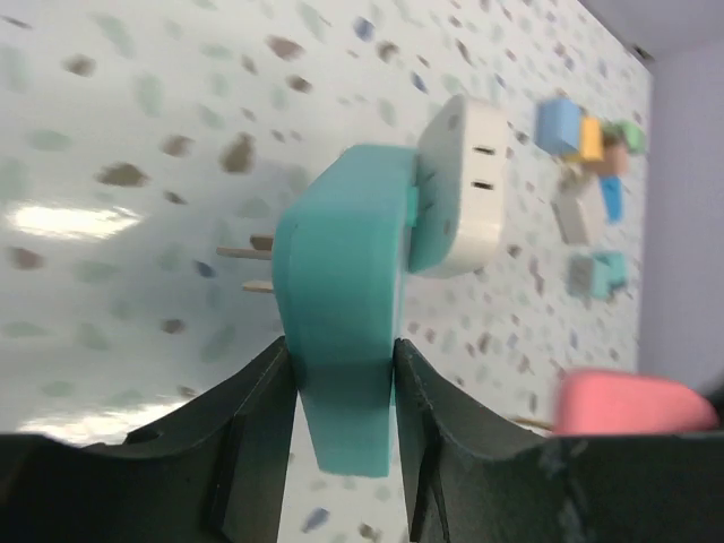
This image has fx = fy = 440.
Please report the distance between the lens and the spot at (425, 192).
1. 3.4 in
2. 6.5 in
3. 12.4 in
2. 6.5 in
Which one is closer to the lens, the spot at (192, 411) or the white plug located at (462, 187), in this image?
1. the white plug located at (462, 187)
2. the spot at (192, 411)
2. the spot at (192, 411)
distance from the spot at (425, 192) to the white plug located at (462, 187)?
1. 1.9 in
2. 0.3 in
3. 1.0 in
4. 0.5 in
3. 1.0 in
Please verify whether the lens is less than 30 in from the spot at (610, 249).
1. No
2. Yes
2. Yes
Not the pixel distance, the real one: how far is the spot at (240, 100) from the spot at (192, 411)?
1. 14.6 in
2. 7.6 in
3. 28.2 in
2. 7.6 in
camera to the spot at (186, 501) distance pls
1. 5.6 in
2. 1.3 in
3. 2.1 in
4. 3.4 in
3. 2.1 in
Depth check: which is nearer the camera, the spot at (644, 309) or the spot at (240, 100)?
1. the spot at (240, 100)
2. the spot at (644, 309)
1. the spot at (240, 100)
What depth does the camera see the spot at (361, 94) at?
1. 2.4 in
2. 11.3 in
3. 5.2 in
2. 11.3 in
